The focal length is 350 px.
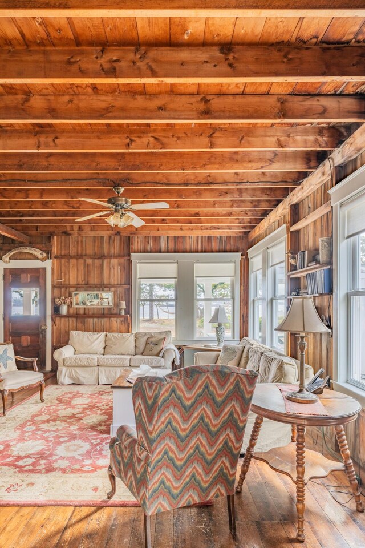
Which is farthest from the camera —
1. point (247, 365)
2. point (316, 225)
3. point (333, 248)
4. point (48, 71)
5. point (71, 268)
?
point (71, 268)

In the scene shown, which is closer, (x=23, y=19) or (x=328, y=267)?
(x=23, y=19)

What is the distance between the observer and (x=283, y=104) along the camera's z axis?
2855 millimetres

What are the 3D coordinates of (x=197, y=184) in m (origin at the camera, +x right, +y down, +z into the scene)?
(0.19, -1.12, 4.41)

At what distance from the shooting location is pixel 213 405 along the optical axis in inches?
76.9

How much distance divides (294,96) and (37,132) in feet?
7.85

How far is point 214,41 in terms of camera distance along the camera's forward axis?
2.27m

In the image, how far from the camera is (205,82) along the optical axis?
242cm

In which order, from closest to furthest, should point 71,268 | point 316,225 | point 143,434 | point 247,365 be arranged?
point 143,434 → point 316,225 → point 247,365 → point 71,268

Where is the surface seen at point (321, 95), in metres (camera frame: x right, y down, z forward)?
(1.13, -1.45, 2.87)

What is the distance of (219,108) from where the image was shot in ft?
9.36

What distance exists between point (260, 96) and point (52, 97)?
1.67 metres

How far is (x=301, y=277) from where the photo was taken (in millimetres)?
4406

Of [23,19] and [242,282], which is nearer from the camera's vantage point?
[23,19]

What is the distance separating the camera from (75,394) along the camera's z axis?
18.0 ft

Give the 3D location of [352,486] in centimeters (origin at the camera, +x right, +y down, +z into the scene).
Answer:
(117, 146, 243)

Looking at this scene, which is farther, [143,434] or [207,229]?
[207,229]

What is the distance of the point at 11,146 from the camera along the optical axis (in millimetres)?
3432

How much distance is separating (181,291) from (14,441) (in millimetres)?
4466

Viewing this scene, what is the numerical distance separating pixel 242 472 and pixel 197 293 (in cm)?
511

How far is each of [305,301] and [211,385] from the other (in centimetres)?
102

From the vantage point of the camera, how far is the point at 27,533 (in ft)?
7.04

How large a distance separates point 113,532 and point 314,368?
2.68 m
